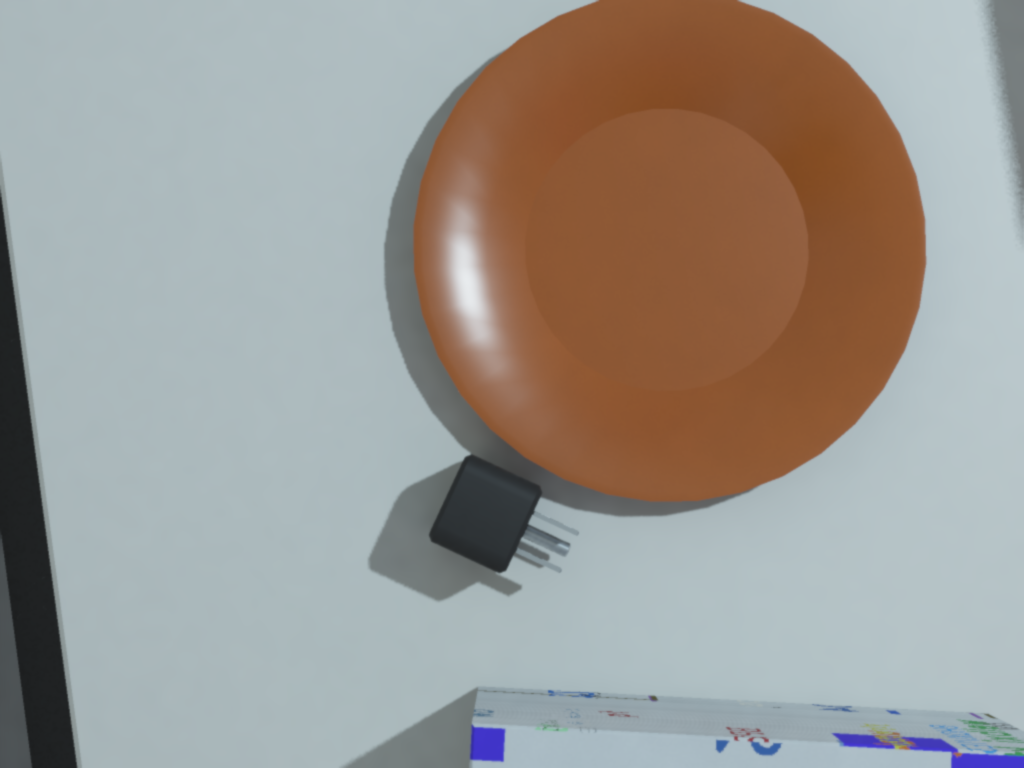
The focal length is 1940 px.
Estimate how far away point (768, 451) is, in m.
0.616
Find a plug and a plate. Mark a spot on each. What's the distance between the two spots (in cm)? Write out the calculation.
Plug: pixel (493, 517), depth ≈ 59.4 cm
Plate: pixel (669, 247), depth ≈ 63.0 cm
Offset in the image plane ≈ 10.2 cm
Depth offset = 63.0 − 59.4 = 3.6 cm
Total distance = √(offset in the image plane² + depth offset²) = √(10.2² + 3.6²) = 10.8 cm
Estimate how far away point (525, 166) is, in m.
0.628
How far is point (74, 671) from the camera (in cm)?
62.8
